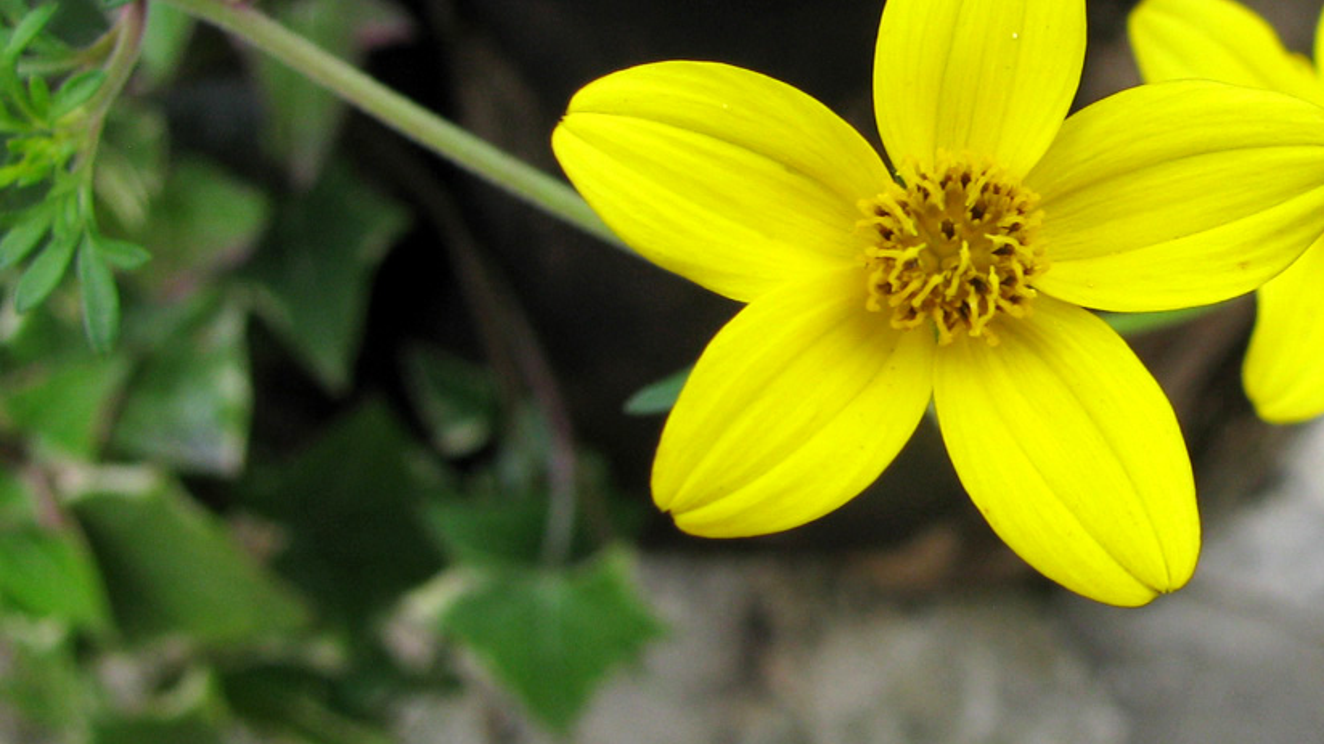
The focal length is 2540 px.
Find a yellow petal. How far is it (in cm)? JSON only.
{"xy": [719, 171], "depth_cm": 11.8}
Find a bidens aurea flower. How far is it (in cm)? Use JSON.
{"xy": [952, 254], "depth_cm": 12.4}
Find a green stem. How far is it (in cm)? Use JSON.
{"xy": [388, 105], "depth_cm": 12.3}
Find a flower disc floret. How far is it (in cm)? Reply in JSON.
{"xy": [952, 249], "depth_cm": 12.4}
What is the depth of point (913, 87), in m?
0.12
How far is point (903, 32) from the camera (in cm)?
12.0
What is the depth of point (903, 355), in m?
0.12
